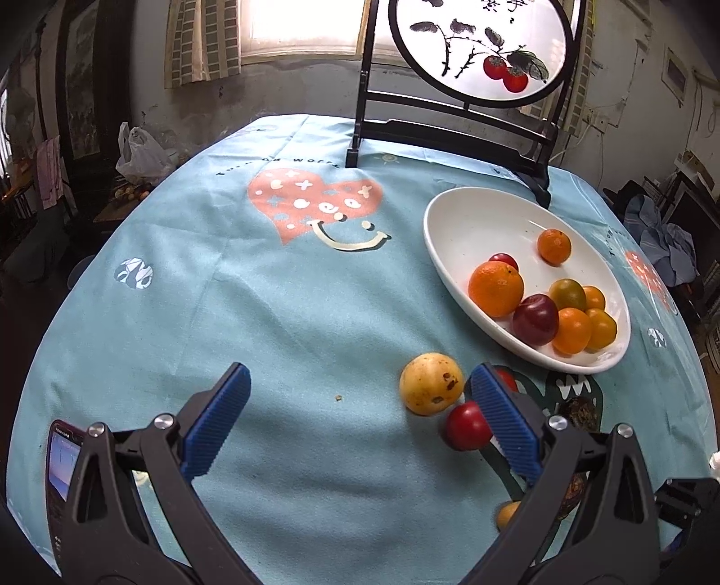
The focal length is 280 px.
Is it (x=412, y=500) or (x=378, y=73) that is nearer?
(x=412, y=500)

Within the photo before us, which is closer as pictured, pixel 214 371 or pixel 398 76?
pixel 214 371

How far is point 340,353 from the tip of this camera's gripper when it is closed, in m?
0.052

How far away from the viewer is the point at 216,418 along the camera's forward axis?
78 mm

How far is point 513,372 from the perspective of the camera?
17.8 centimetres

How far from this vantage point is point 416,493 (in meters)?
0.123

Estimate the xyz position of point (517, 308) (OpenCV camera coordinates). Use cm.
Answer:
(12.0, 1.8, 18.6)

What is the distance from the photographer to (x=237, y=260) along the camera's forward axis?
224mm

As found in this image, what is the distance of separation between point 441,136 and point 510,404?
0.447 meters

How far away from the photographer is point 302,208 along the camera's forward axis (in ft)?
0.922

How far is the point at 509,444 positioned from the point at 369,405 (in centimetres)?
10.0

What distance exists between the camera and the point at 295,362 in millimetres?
173

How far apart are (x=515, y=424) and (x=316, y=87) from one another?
1.130 metres

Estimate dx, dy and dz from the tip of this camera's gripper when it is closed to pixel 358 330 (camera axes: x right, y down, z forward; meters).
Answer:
(-0.001, -0.003, 0.062)

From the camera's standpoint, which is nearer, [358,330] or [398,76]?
[358,330]

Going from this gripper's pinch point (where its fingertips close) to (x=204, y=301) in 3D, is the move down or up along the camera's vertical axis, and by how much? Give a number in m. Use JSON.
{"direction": "up", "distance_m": 0.022}

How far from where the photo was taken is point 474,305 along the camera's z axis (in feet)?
0.576

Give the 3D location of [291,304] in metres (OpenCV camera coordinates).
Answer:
(-0.051, 0.014, 0.201)

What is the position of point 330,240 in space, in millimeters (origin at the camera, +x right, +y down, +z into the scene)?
(-27, -41, 253)

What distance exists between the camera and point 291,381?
16.2 cm

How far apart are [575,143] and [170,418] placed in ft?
4.618

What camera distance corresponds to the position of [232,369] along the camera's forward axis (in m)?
0.102

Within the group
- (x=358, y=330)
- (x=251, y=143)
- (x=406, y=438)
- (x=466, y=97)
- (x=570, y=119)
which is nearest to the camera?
(x=406, y=438)

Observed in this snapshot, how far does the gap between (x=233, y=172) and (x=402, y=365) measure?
1.017 ft

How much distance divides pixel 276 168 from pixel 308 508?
1.176ft

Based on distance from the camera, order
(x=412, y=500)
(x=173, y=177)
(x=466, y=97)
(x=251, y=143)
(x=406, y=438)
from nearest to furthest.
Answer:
1. (x=412, y=500)
2. (x=406, y=438)
3. (x=173, y=177)
4. (x=466, y=97)
5. (x=251, y=143)

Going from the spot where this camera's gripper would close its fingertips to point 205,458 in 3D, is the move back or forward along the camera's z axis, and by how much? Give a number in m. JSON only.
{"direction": "back", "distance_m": 0.066}
